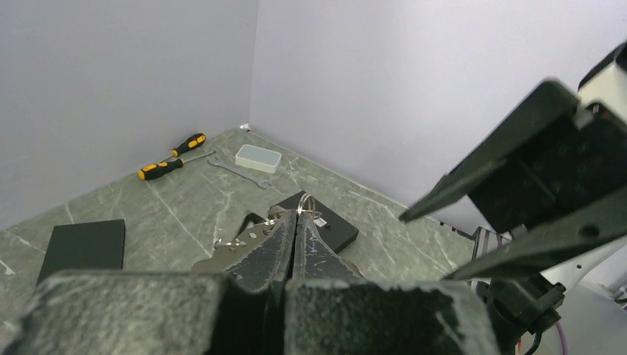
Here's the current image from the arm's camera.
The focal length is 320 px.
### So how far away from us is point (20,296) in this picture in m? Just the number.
0.44

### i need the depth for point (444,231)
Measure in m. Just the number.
0.74

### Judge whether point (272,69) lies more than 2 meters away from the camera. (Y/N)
N

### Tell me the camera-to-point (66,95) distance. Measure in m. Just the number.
0.52

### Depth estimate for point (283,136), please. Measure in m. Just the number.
0.95

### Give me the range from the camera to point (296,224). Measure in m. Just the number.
0.12

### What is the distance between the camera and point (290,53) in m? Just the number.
0.82

